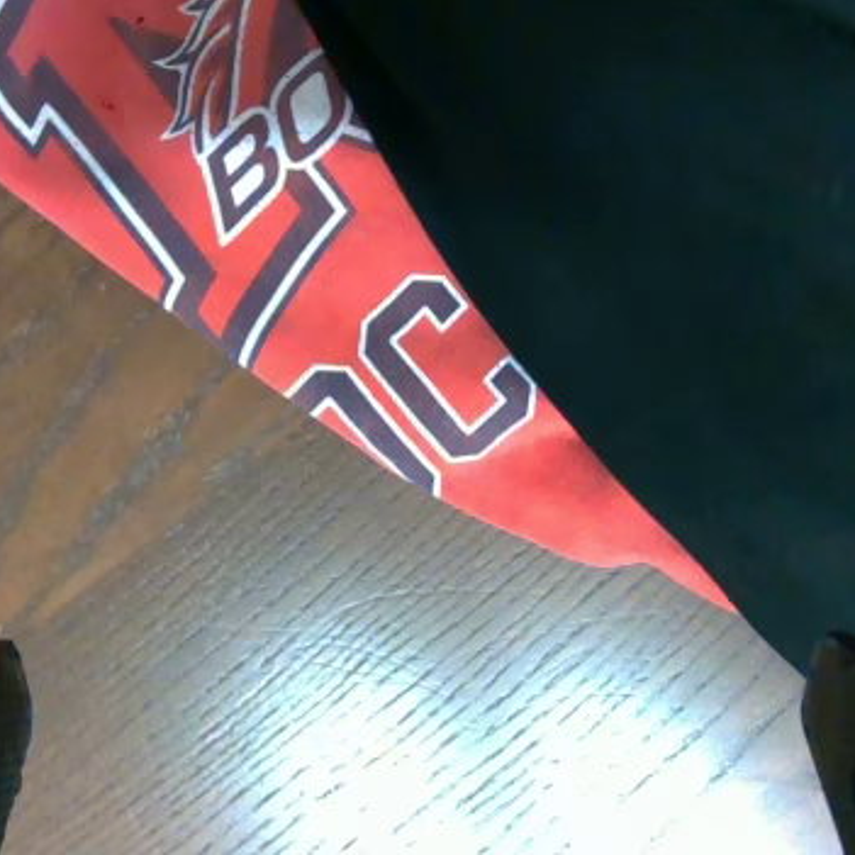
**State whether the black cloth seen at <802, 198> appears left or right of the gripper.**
right

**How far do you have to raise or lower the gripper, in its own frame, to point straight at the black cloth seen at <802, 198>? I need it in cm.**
up 3.8 cm

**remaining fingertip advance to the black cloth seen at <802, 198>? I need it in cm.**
13.0 cm

